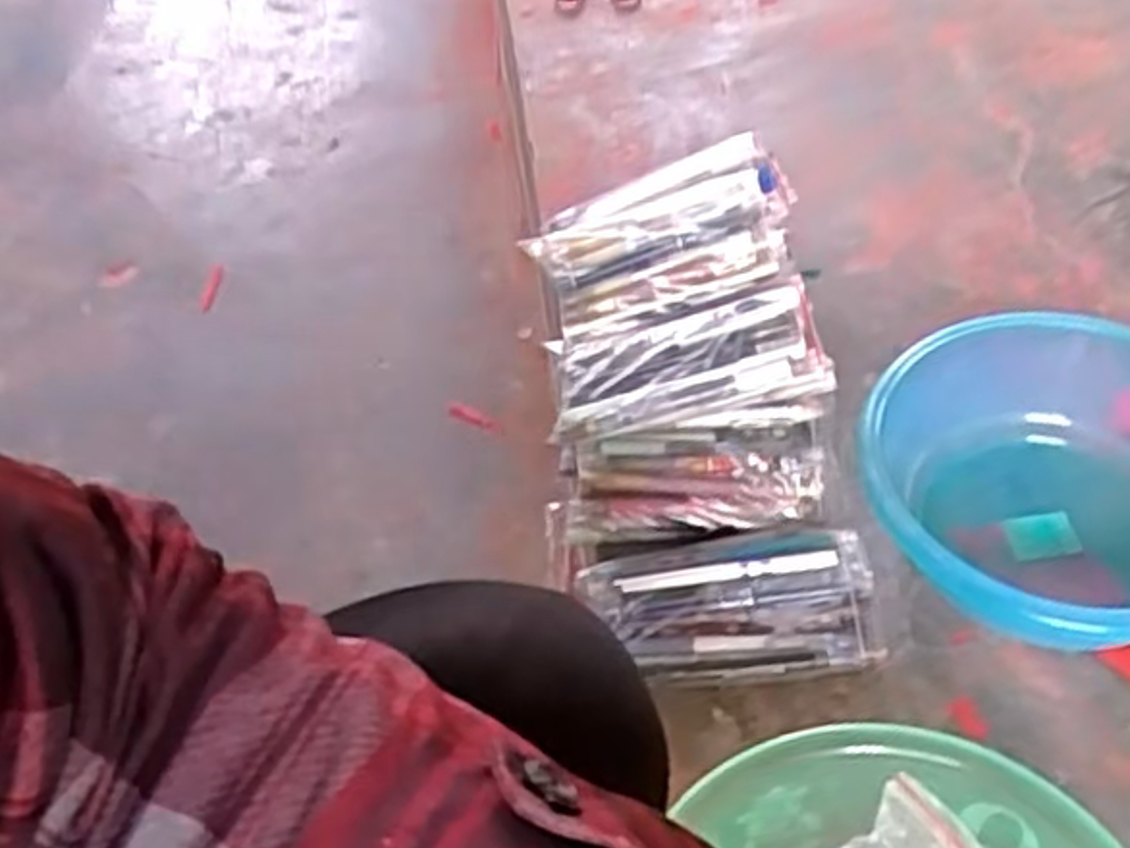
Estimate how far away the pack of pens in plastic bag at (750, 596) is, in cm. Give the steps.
Edges: (587, 606), (873, 571)
Real size ≈ 16.1 cm
Apparent size = √((873 - 587)² + (606 - 571)²) = 288 px
Focal length ≈ 1170 px
Depth = focal length · real size / apparent size = 1170 · 16.1 / 288 = 65.4 cm
